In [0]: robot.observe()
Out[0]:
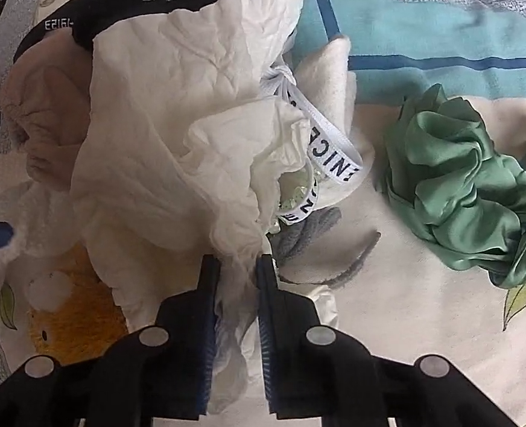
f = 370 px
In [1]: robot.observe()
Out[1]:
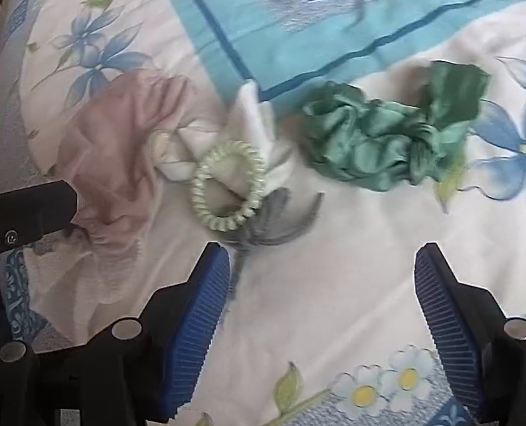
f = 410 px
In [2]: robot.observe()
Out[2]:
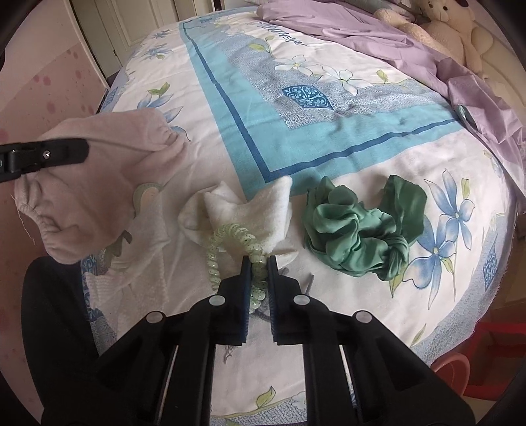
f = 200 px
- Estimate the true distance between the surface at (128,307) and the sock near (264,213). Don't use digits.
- Sixteen centimetres.
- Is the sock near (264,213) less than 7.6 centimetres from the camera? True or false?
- False.
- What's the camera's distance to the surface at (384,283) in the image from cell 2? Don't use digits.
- Fifteen centimetres.
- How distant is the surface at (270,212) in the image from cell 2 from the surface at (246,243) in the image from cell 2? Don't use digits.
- Three centimetres.
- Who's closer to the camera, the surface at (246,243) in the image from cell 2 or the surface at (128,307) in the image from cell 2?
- The surface at (246,243) in the image from cell 2.
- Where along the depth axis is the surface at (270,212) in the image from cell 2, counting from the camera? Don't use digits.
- Fourteen centimetres.
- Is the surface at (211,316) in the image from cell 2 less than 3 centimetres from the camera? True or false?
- False.
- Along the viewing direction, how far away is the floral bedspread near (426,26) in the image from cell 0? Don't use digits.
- Twenty-three centimetres.
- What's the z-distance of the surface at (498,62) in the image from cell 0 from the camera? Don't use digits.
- Twenty-two centimetres.
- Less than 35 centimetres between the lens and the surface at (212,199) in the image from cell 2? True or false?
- True.
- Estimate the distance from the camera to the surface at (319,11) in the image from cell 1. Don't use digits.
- Thirty-eight centimetres.
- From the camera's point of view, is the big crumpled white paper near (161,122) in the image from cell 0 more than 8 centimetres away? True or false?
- True.
